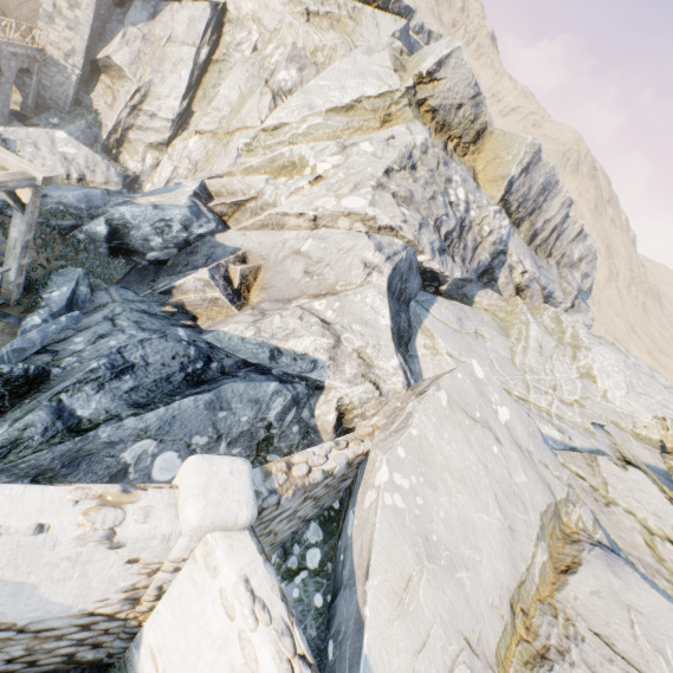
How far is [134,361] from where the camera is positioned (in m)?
6.26

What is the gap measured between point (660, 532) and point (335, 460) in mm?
6564

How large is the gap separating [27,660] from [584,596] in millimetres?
6507

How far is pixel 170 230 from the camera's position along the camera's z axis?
36.9ft

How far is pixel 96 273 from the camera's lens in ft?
32.4

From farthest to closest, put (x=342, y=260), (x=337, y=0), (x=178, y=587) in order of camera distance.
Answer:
(x=337, y=0) > (x=342, y=260) > (x=178, y=587)

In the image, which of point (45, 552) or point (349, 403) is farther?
point (349, 403)

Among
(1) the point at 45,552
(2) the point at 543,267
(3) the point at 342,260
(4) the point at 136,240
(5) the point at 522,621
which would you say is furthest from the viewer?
(2) the point at 543,267

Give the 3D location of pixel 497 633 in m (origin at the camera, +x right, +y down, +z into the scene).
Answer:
(1.84, 3.38, 4.46)

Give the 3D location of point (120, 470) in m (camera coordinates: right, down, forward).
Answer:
(-3.03, 1.86, 5.35)

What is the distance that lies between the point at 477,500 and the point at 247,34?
3195cm

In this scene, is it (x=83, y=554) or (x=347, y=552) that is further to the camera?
(x=347, y=552)

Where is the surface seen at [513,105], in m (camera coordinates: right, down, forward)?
(32.43, -42.29, 67.77)

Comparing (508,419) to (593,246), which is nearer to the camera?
(508,419)

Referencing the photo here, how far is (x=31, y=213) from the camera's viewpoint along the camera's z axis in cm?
708

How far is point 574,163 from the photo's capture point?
196 ft

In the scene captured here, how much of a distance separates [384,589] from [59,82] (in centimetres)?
3684

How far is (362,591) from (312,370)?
12.1ft

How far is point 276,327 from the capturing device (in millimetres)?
7835

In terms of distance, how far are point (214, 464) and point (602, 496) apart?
779cm

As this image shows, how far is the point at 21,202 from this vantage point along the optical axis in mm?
6795

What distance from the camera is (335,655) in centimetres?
443

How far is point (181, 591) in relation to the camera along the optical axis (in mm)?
3861
